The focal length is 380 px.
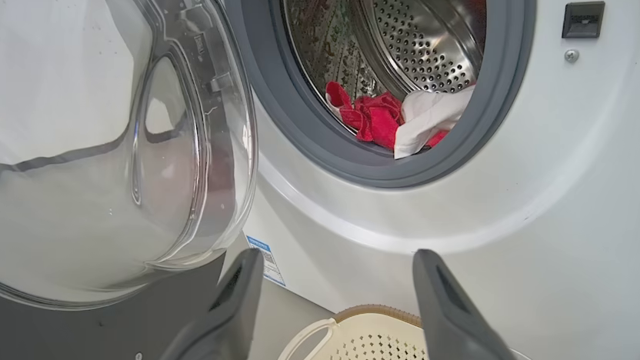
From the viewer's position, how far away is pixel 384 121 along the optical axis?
1.590 feet

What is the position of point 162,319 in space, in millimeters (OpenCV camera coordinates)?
(-133, 118, 312)

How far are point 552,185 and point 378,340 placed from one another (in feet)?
1.062

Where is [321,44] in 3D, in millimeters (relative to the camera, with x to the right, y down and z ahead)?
(2, -213, 603)

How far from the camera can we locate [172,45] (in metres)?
0.282

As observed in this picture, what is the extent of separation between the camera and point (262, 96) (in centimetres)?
49.6

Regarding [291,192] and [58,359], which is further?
[291,192]

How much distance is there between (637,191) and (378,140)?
286mm

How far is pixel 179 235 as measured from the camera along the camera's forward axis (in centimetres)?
27.5

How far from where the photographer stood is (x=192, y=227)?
0.285 m

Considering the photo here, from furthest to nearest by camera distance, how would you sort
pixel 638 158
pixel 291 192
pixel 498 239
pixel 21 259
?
pixel 291 192, pixel 498 239, pixel 638 158, pixel 21 259

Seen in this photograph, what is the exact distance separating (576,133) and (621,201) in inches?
2.30

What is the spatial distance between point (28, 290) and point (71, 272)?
0.024 metres

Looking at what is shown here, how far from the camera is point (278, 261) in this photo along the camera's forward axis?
2.252ft

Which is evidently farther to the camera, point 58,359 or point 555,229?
point 555,229

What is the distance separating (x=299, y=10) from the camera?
54.7cm

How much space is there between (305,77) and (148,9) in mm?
292

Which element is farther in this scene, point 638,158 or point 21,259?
point 638,158

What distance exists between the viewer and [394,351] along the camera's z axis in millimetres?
508

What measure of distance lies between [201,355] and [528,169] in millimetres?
322

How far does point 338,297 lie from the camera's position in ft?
2.006

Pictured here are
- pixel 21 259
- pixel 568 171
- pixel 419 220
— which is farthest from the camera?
pixel 419 220

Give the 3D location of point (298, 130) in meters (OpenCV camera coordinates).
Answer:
(-0.028, -0.063, 0.495)
